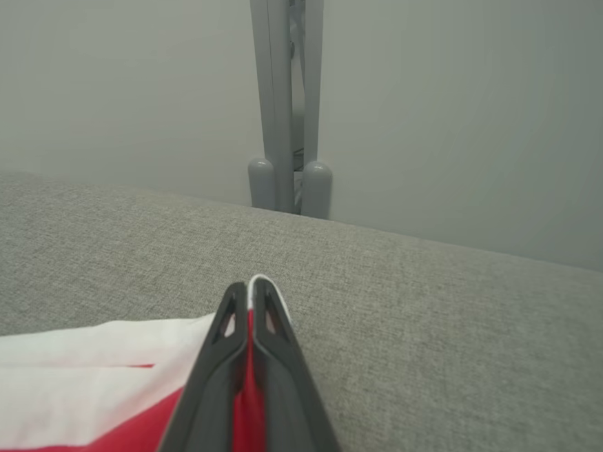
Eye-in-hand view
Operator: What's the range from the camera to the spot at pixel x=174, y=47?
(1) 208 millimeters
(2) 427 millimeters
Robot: (2)
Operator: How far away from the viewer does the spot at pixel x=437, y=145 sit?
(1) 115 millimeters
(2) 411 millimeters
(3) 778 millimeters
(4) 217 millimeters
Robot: (2)
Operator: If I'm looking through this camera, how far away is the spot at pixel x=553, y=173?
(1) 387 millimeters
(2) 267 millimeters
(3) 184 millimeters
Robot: (1)
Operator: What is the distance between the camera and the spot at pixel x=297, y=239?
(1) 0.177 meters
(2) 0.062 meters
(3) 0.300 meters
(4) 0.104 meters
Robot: (1)
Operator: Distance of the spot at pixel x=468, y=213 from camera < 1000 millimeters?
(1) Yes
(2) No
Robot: (1)
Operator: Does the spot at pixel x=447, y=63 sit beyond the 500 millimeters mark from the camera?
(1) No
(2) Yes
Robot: (1)
